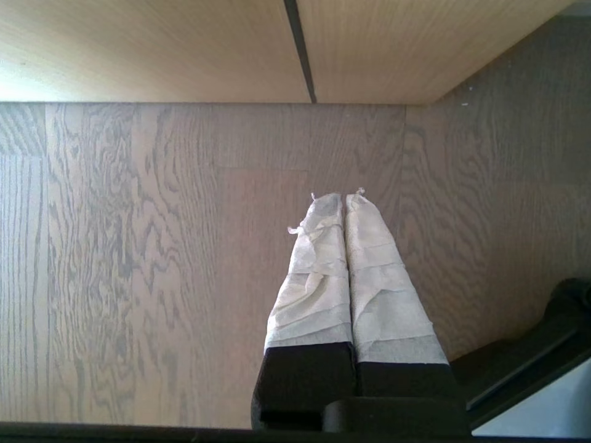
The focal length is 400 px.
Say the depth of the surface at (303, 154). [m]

0.568

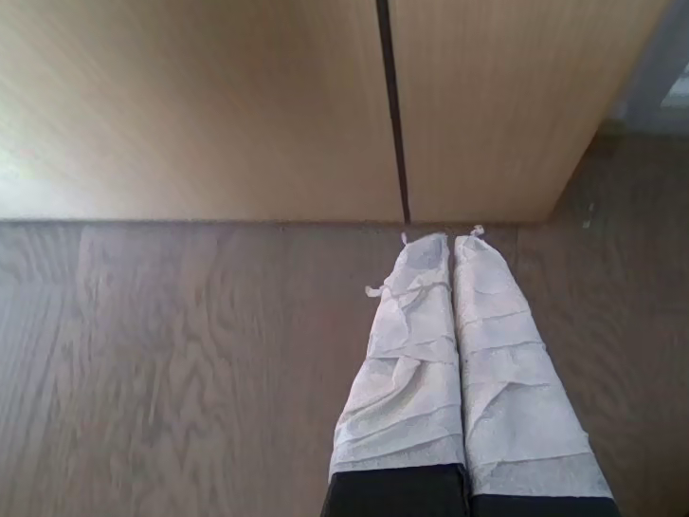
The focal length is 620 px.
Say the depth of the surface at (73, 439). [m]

0.703

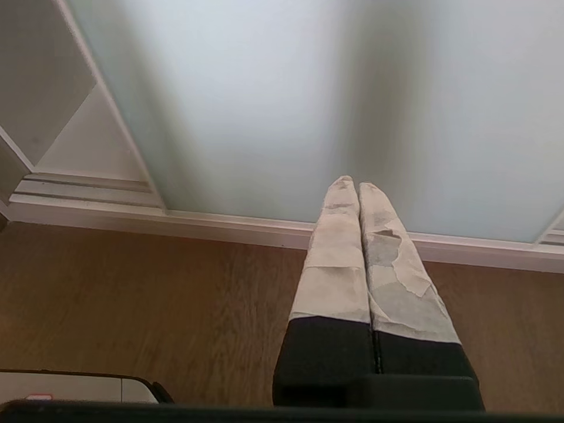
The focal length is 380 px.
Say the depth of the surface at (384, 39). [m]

0.465

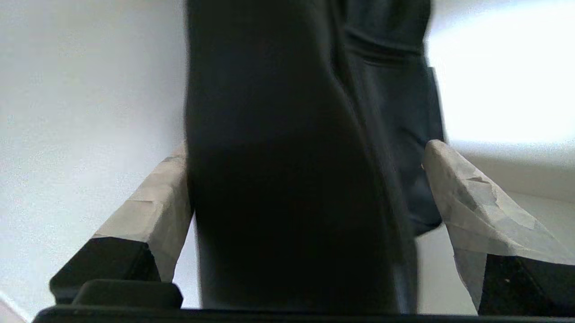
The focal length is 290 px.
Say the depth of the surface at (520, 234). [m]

0.074

